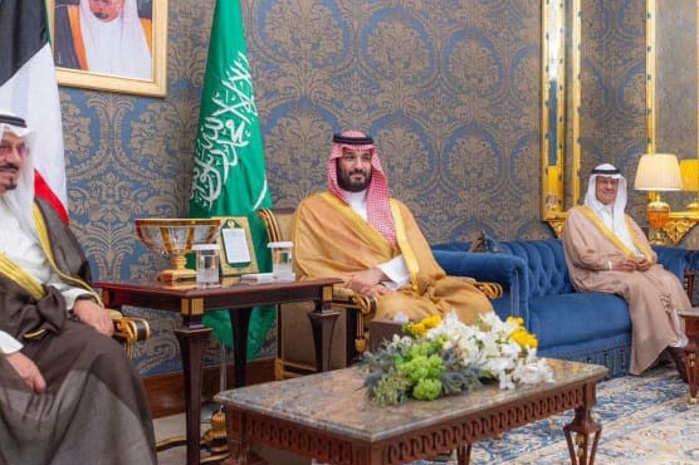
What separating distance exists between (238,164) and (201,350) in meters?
1.53

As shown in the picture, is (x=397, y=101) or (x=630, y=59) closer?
(x=397, y=101)

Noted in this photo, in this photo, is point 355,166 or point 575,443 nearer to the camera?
point 575,443

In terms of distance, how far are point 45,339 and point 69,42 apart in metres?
2.04

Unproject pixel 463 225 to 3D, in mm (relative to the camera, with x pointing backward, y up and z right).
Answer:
(-6608, 56, 941)

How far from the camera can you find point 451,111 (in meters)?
6.49

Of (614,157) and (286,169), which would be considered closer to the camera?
(286,169)

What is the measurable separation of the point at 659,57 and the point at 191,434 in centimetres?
633

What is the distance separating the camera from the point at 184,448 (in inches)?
160

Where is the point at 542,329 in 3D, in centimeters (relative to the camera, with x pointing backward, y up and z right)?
(-509, -62, 123)

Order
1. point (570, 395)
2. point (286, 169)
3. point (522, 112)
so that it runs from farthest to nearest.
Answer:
1. point (522, 112)
2. point (286, 169)
3. point (570, 395)

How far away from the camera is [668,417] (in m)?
4.40

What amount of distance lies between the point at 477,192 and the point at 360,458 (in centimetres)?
479

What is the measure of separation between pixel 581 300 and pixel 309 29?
2641 mm

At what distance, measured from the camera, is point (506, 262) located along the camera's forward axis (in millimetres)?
5022

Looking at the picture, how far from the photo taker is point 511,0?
7065 mm

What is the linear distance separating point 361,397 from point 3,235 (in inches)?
59.2

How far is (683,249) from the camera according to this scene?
21.6ft

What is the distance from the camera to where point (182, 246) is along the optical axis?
11.7 feet

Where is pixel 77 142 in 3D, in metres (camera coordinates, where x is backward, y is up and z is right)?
(-4.37, 0.48, -1.46)

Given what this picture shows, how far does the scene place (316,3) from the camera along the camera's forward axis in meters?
5.48

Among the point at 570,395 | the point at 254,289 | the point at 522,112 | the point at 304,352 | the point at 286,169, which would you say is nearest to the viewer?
the point at 570,395

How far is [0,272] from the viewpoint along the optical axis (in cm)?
289
